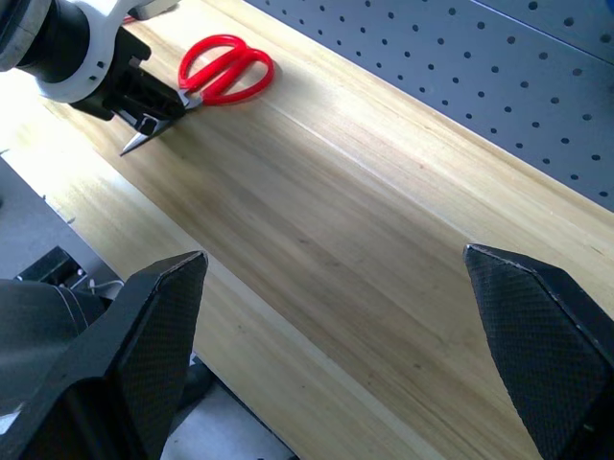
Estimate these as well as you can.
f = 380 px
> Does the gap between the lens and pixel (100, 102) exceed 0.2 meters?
yes
